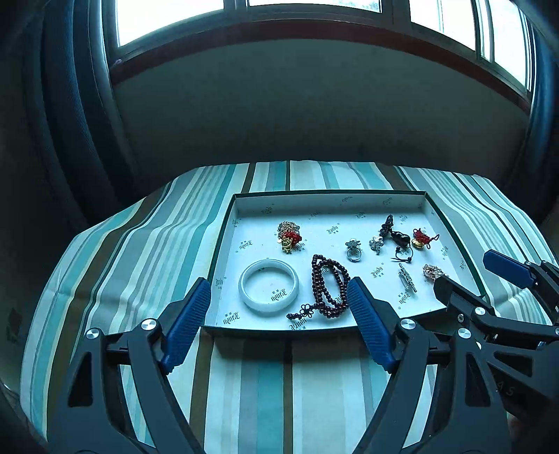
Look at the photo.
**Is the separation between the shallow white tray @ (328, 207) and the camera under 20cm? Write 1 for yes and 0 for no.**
0

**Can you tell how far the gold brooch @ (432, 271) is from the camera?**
approximately 22cm

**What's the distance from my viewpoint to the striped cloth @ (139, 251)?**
approximately 30cm

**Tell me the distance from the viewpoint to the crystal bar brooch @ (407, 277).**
approximately 22cm

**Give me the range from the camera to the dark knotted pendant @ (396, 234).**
approximately 28cm

